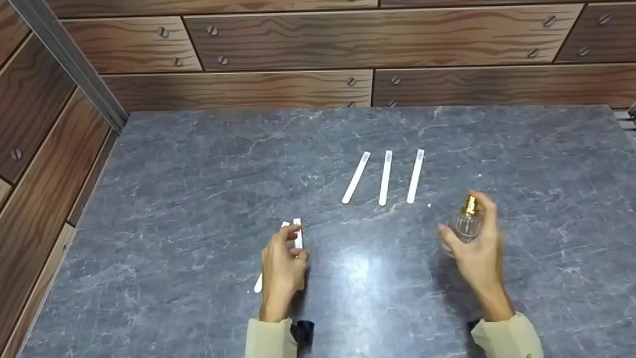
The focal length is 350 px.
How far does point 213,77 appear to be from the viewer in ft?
2.494

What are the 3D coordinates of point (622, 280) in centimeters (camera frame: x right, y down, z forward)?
(49.7, 16.5, 55.6)

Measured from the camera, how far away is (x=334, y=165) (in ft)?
2.351

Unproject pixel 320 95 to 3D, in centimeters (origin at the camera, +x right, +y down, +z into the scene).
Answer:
(0.5, -18.4, 78.3)

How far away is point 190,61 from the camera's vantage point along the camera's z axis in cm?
72.7

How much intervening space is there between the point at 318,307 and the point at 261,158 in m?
0.327

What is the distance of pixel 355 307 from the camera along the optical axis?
561mm

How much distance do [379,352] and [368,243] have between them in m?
0.176

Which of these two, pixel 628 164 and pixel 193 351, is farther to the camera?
pixel 628 164

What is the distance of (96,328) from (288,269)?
0.345m

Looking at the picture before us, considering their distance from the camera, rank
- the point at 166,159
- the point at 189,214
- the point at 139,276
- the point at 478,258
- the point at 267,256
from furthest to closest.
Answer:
the point at 166,159, the point at 189,214, the point at 139,276, the point at 267,256, the point at 478,258

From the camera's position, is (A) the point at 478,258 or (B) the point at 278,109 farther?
(B) the point at 278,109

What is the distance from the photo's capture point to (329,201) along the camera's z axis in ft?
2.201

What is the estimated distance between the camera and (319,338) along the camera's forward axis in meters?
0.541

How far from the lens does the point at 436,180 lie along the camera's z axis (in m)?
0.682

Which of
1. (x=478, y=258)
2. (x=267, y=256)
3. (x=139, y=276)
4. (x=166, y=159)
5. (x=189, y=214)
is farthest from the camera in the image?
(x=166, y=159)

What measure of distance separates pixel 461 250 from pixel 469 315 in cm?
14.1

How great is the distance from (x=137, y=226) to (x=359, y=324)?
0.450m

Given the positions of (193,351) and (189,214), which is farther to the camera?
(189,214)

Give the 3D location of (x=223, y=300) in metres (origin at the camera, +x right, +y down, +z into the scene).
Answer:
(-0.157, 0.201, 0.585)

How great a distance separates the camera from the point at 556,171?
67.4cm

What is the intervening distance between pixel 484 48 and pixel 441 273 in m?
0.431

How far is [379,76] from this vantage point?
734mm
